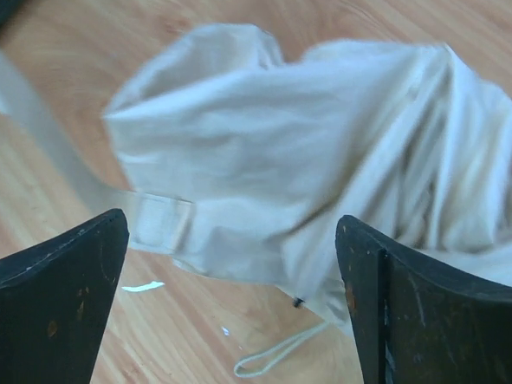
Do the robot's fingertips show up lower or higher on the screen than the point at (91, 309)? higher
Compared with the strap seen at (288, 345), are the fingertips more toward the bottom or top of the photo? top
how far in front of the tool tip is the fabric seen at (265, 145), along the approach ~3.5 cm
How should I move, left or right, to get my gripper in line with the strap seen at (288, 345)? right
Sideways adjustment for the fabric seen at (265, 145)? right: 1.5 cm
